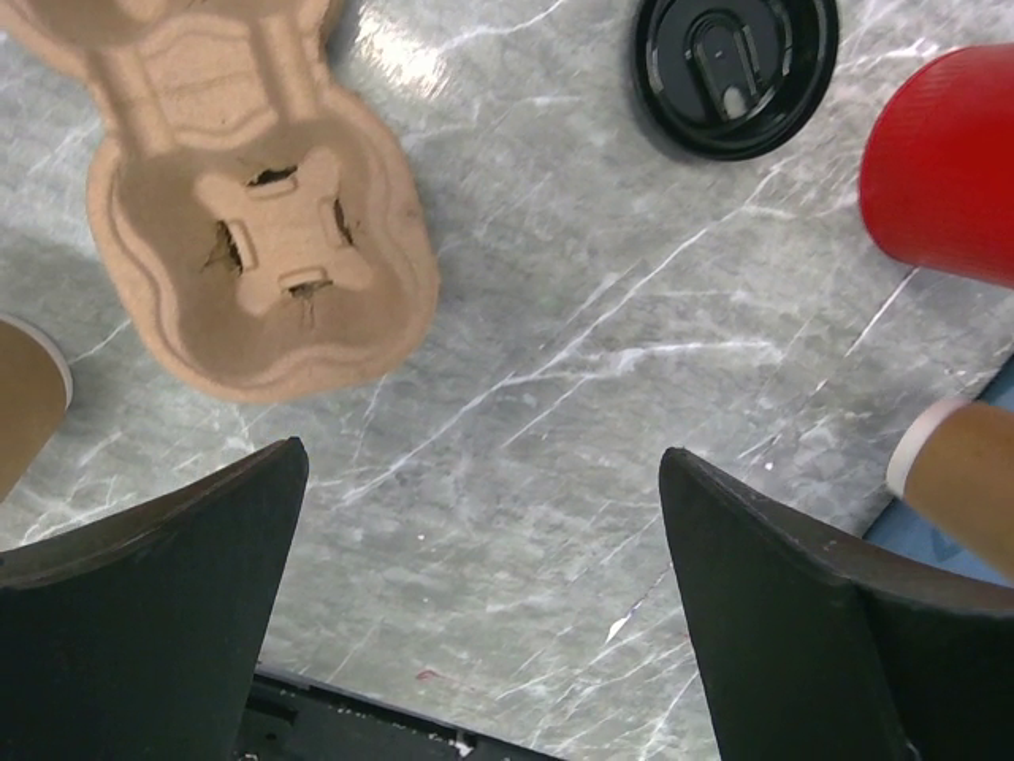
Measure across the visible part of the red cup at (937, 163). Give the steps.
True size ≈ 9.6 cm
Opposite edges: (937, 61), (937, 268)
Size in pixels = 268 − 61 = 207 px
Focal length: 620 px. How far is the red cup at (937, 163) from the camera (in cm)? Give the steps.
Distance = focal length × true size ÷ size in pixels = 620 × 9.6 ÷ 207 = 28.8 cm
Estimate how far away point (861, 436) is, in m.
0.38
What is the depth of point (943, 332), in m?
0.36
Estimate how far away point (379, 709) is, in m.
0.40
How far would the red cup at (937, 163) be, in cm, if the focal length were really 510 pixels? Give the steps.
Distance = focal length × true size ÷ size in pixels = 510 × 9.6 ÷ 207 = 23.7 cm
